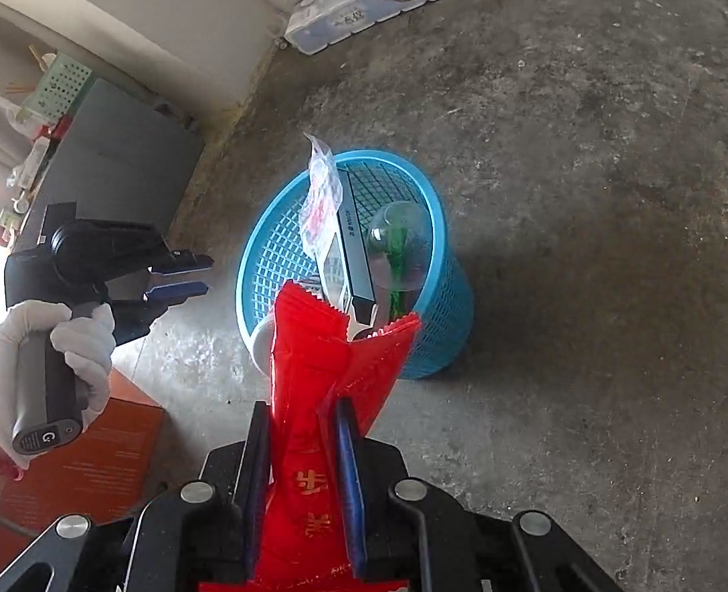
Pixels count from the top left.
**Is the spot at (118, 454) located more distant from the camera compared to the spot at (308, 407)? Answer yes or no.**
Yes.

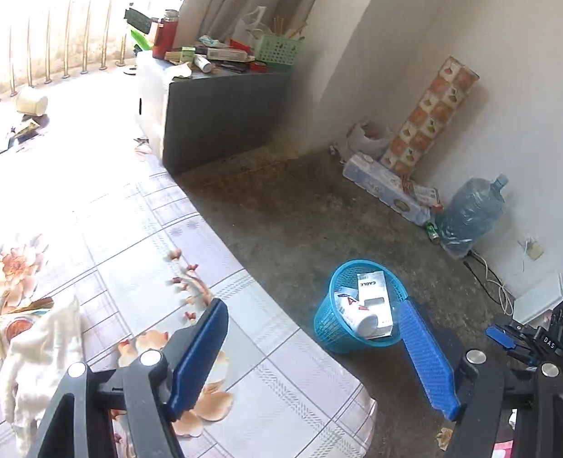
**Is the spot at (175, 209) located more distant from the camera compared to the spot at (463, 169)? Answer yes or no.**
No.

